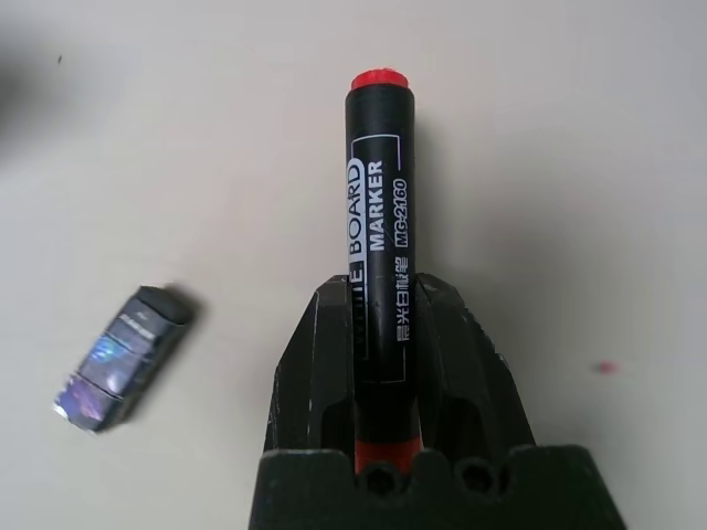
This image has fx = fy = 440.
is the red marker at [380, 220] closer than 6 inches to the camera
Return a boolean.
True
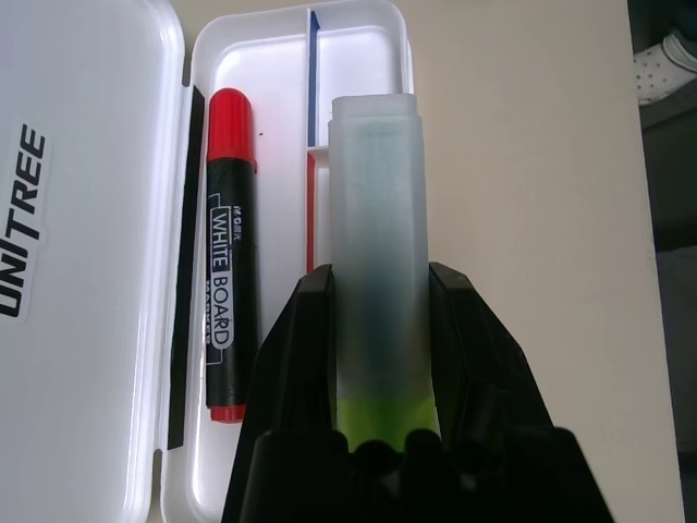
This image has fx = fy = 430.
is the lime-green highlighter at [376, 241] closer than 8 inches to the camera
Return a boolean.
True
